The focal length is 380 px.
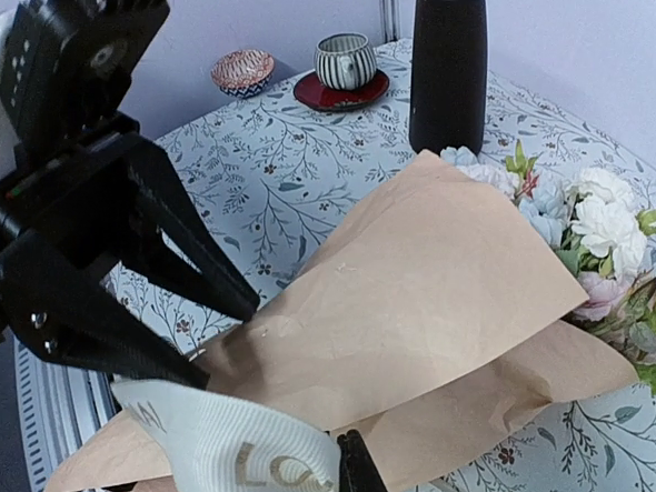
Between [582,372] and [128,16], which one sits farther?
[582,372]

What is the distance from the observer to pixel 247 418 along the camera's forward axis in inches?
2.79

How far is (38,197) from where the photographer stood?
0.100m

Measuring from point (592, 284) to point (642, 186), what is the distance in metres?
0.302

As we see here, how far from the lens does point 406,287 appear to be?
0.136 metres

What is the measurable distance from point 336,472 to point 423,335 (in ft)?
0.206

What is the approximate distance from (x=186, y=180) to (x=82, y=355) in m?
0.427

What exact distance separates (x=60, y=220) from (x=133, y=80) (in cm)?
59.8

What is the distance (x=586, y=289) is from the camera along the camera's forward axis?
0.774 ft

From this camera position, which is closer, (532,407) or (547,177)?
(532,407)

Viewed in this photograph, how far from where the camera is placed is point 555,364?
0.206 m

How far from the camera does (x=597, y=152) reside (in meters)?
0.441

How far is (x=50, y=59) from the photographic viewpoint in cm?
5.8

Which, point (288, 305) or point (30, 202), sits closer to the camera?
point (30, 202)

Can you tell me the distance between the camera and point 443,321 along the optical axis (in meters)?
0.123

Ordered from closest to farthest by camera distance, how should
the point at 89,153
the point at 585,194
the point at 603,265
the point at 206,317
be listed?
the point at 89,153, the point at 603,265, the point at 585,194, the point at 206,317

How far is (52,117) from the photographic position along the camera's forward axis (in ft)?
0.247

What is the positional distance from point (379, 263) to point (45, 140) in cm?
12.2

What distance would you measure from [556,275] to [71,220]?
0.571 feet

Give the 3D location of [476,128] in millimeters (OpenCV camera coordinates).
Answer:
(177, -141, 414)

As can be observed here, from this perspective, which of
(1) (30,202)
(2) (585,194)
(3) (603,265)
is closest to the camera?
(1) (30,202)

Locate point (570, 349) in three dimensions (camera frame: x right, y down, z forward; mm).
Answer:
(163, 69, 211)

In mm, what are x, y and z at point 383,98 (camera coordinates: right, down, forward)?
(88, -238, 573)
